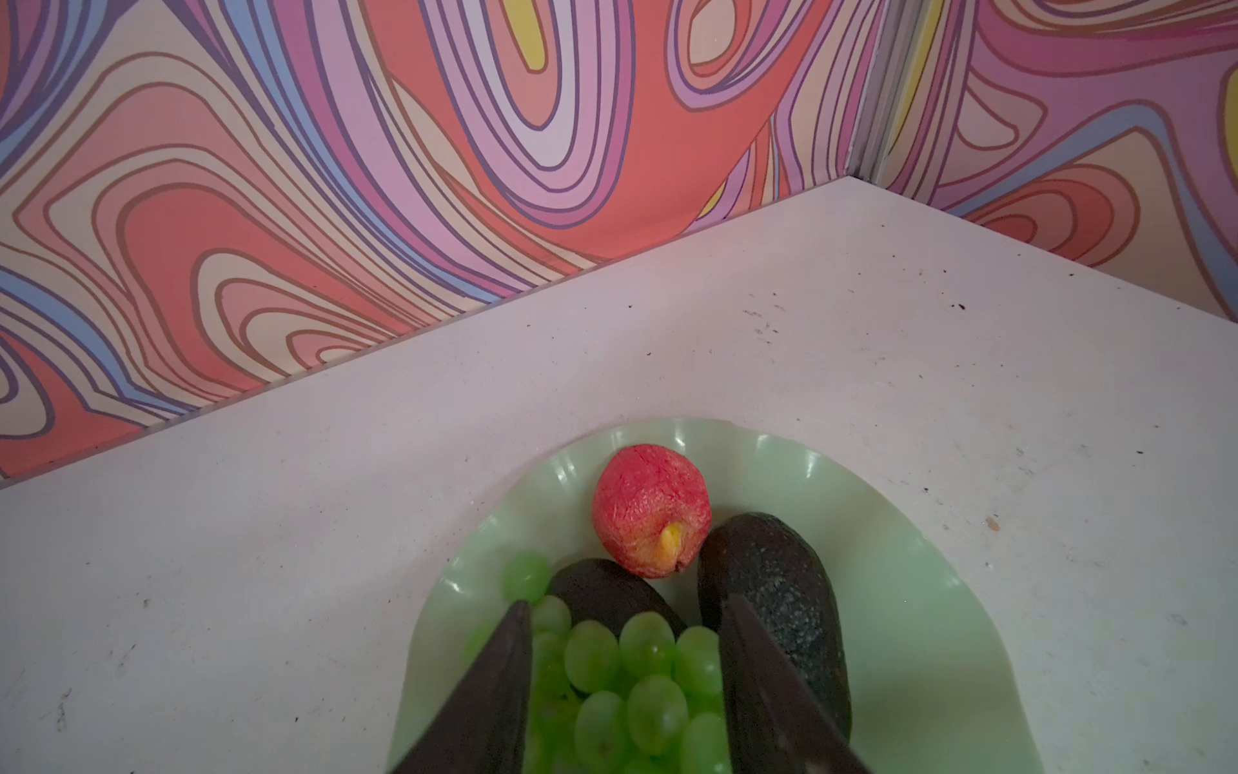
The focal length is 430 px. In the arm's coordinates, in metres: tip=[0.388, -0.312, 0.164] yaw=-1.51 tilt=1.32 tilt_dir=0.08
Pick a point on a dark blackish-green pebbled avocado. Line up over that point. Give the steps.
Dark blackish-green pebbled avocado: pixel (603, 595)
Where the gripper would land: (630, 707)
Error right in the picture ≈ -0.012 m
Error up in the picture ≈ 0.047 m
Picture right, in the arm's axes = (cos(yaw), sin(yaw)) = (cos(-1.51), sin(-1.51)) = (0.061, -0.998)
Picture up, in the arm's axes = (-sin(yaw), cos(yaw)) = (0.998, 0.061)
Move = error right * picture right + error up * picture up = -0.012 * (0.061, -0.998) + 0.047 * (0.998, 0.061) = (0.046, 0.015) m
Goal = tip + move = (0.388, -0.312) + (0.046, 0.015) = (0.434, -0.297) m
Distance to move = sqrt(0.046^2 + 0.015^2) = 0.048 m
Already lined up (within 0.02 m)? 0.048 >= 0.02, so no
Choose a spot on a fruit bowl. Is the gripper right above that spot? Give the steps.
Fruit bowl: pixel (935, 694)
Where the gripper would land: (630, 707)
Error right in the picture ≈ 0.117 m
Error up in the picture ≈ 0.013 m
Picture right, in the arm's axes = (cos(yaw), sin(yaw)) = (cos(-1.51), sin(-1.51)) = (0.061, -0.998)
Picture up, in the arm's axes = (-sin(yaw), cos(yaw)) = (0.998, 0.061)
Move = error right * picture right + error up * picture up = 0.117 * (0.061, -0.998) + 0.013 * (0.998, 0.061) = (0.020, -0.116) m
Goal = tip + move = (0.388, -0.312) + (0.020, -0.116) = (0.408, -0.428) m
Distance to move = sqrt(0.020^2 + (-0.116)^2) = 0.118 m
Lined up (within 0.02 m)? 0.118 >= 0.02, so no
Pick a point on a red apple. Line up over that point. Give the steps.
Red apple: pixel (650, 498)
Where the gripper would land: (630, 707)
Error right in the picture ≈ 0.011 m
Error up in the picture ≈ 0.075 m
Picture right, in the arm's axes = (cos(yaw), sin(yaw)) = (cos(-1.51), sin(-1.51)) = (0.061, -0.998)
Picture up, in the arm's axes = (-sin(yaw), cos(yaw)) = (0.998, 0.061)
Move = error right * picture right + error up * picture up = 0.011 * (0.061, -0.998) + 0.075 * (0.998, 0.061) = (0.076, -0.006) m
Goal = tip + move = (0.388, -0.312) + (0.076, -0.006) = (0.464, -0.318) m
Distance to move = sqrt(0.076^2 + (-0.006)^2) = 0.076 m
Already lined up (within 0.02 m)? 0.076 >= 0.02, so no
